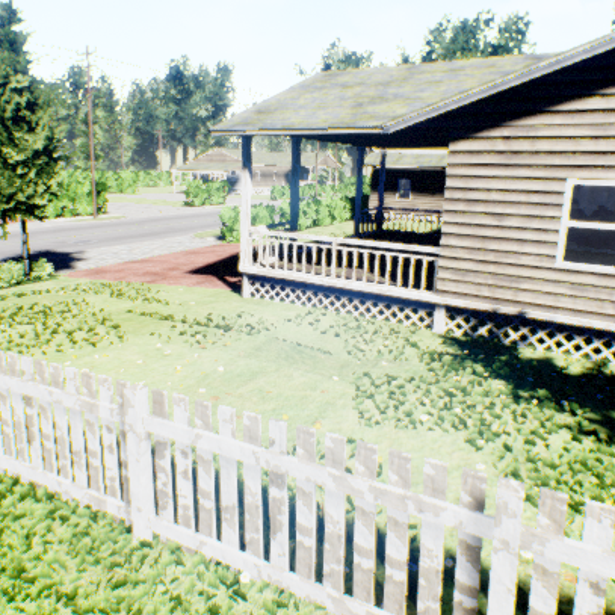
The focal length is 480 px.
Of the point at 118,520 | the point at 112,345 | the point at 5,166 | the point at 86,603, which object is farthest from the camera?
the point at 5,166

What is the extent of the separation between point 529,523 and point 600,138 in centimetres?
698

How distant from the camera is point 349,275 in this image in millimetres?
12242

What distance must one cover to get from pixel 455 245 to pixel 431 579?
7.80 metres

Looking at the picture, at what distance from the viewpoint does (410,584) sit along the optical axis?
137 inches

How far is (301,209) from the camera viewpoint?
31.9 metres

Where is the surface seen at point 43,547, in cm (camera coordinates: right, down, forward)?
(-202, 181, 379)

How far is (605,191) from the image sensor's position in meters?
16.8

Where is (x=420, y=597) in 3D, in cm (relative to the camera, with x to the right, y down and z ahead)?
(62, 160, 293)

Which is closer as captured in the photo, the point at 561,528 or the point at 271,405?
the point at 561,528

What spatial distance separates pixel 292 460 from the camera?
120 inches

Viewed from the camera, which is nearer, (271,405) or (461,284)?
(271,405)

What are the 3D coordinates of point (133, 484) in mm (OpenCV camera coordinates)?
(-1291, 1284, 3657)

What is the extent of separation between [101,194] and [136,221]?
5.31 meters

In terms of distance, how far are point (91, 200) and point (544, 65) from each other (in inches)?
1380

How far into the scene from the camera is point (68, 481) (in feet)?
13.6

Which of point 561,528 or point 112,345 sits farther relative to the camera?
point 112,345

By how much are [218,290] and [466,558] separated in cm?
1148

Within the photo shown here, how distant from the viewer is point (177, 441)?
11.4 feet

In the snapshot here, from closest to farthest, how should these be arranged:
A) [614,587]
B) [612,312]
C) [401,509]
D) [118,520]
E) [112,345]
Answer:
[401,509], [614,587], [118,520], [112,345], [612,312]

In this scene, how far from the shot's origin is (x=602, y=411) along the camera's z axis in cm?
595

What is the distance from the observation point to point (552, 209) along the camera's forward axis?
8851 mm

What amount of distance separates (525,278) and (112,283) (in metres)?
11.8
